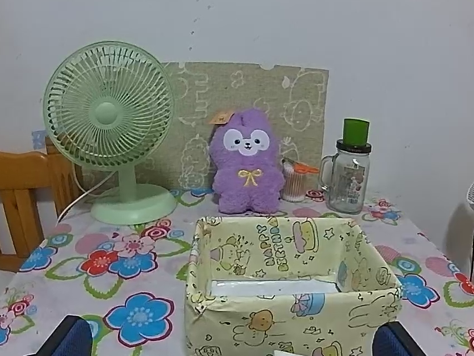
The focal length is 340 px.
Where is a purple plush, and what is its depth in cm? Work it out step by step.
Location: (246, 164)
Edges: (213, 167), (280, 158)
Apparent span = √((280 - 213)² + (167 - 158)²) = 68 px
True span ≈ 13.5 cm
Depth = focal length × true span / apparent span = 340 × 13.5 / 68 = 67.5 cm
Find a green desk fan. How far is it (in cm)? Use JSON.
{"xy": [110, 133], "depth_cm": 49.7}
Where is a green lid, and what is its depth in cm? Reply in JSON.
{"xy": [356, 132], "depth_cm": 61.2}
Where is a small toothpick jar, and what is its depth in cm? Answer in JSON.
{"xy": [294, 182], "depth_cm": 70.3}
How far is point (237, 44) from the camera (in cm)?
65.4
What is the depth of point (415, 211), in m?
0.841
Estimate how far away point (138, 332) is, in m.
0.364
